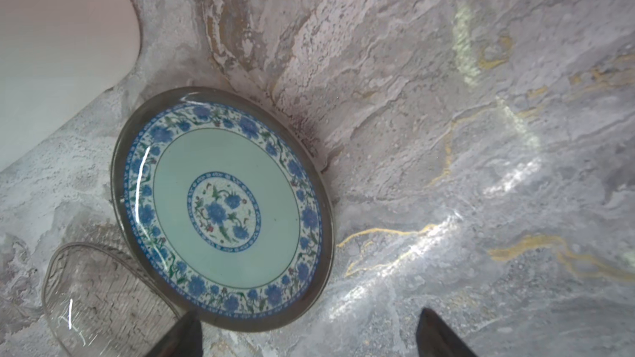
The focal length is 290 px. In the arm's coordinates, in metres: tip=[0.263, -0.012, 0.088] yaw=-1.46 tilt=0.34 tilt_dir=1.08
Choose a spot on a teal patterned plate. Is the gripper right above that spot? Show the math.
Teal patterned plate: at (223, 209)
Going straight down, the gripper lands at: (344, 219)
Gap right in the picture ≈ -0.080 m
Gap up in the picture ≈ -0.004 m
Picture right, in the arm's axes = (cos(yaw), sin(yaw)) = (cos(-1.46), sin(-1.46)) = (0.111, -0.994)
Picture up, in the arm's axes = (-sin(yaw), cos(yaw)) = (0.994, 0.111)
Move = gap right × picture right + gap up × picture up = -0.080 × (0.111, -0.994) + (-0.004) × (0.994, 0.111) = (-0.013, 0.079) m
New position = tip + move = (0.263, -0.012) + (-0.013, 0.079) = (0.250, 0.067) m
Distance to move = √((-0.013)² + 0.079²) = 0.080 m
Lined up (within 0.02 m)? 0.080 ≥ 0.02, so no
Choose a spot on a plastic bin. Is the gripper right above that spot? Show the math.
Plastic bin: at (8, 46)
Going straight down, the gripper lands at: (344, 219)
Gap right in the picture ≈ -0.241 m
Gap up in the picture ≈ 0.093 m
Picture right, in the arm's axes = (cos(yaw), sin(yaw)) = (cos(-1.46), sin(-1.46)) = (0.111, -0.994)
Picture up, in the arm's axes = (-sin(yaw), cos(yaw)) = (0.994, 0.111)
Move = gap right × picture right + gap up × picture up = -0.241 × (0.111, -0.994) + 0.093 × (0.994, 0.111) = (0.066, 0.250) m
New position = tip + move = (0.263, -0.012) + (0.066, 0.250) = (0.329, 0.238) m
Distance to move = √(0.066² + 0.250²) = 0.259 m
Lined up (within 0.02 m)? 0.259 ≥ 0.02, so no
